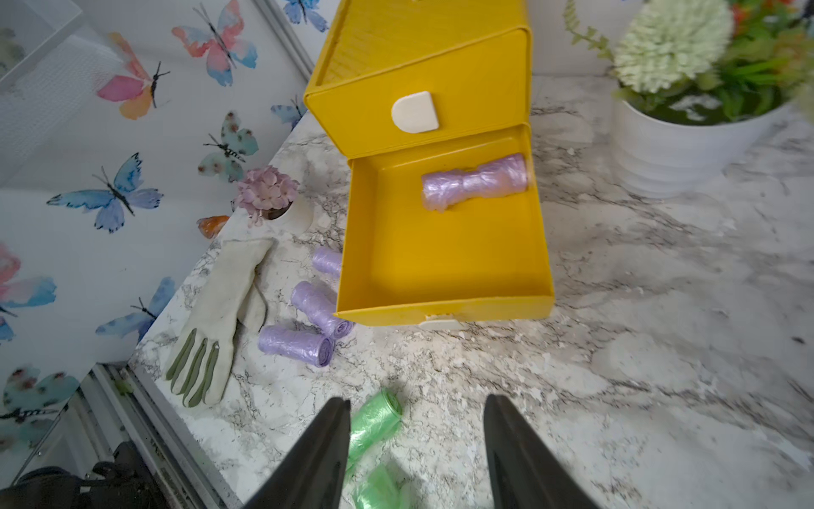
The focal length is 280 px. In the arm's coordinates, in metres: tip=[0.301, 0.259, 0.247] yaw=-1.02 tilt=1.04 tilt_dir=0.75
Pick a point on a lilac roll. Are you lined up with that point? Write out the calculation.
Lilac roll: pixel (498, 179)
Where the gripper would land if lowered straight down: (486, 430)
Error right in the picture ≈ 0.050 m
Error up in the picture ≈ 0.198 m
Picture right, in the arm's axes = (cos(yaw), sin(yaw)) = (cos(-1.02), sin(-1.02)) = (0.523, -0.852)
Picture up, in the arm's axes = (-sin(yaw), cos(yaw)) = (0.852, 0.523)
Move = error right * picture right + error up * picture up = 0.050 * (0.523, -0.852) + 0.198 * (0.852, 0.523) = (0.195, 0.061) m
Goal = tip + move = (0.301, 0.259) + (0.195, 0.061) = (0.496, 0.320) m
Length of the move = sqrt(0.195^2 + 0.061^2) = 0.204 m
Lined up (within 0.02 m)? 0.204 >= 0.02, so no
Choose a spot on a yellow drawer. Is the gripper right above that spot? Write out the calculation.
Yellow drawer: pixel (447, 48)
Where the gripper would land if lowered straight down: (486, 430)
Error right in the picture ≈ 0.025 m, after correcting for the viewing angle (in raw pixels, the point is left of the landing spot)
Error up in the picture ≈ 0.217 m
Picture right, in the arm's axes = (cos(yaw), sin(yaw)) = (cos(-1.02), sin(-1.02)) = (0.523, -0.852)
Picture up, in the arm's axes = (-sin(yaw), cos(yaw)) = (0.852, 0.523)
Move = error right * picture right + error up * picture up = 0.025 * (0.523, -0.852) + 0.217 * (0.852, 0.523) = (0.198, 0.092) m
Goal = tip + move = (0.301, 0.259) + (0.198, 0.092) = (0.499, 0.351) m
Length of the move = sqrt(0.198^2 + 0.092^2) = 0.218 m
Lined up (within 0.02 m)? 0.218 >= 0.02, so no
